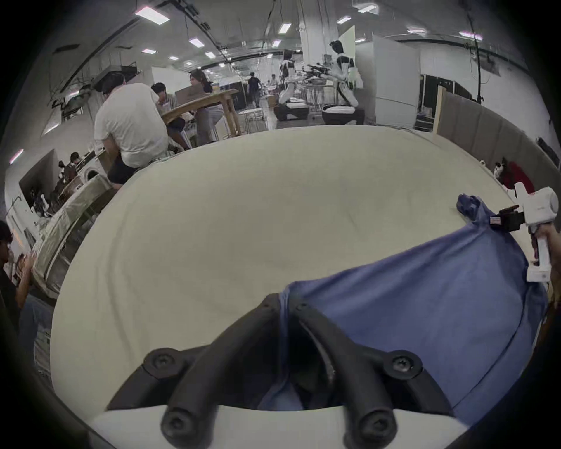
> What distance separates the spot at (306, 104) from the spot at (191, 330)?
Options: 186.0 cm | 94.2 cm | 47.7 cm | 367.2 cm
367.2 cm
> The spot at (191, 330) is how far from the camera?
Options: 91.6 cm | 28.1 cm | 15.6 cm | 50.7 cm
15.6 cm
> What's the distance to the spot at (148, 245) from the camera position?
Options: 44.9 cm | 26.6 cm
26.6 cm
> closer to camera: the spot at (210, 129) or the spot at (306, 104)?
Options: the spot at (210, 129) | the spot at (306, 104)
the spot at (210, 129)
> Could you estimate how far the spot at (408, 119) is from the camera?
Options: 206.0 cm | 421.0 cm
206.0 cm
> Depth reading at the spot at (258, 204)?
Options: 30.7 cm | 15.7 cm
30.7 cm
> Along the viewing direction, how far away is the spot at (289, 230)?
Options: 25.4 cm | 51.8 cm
25.4 cm
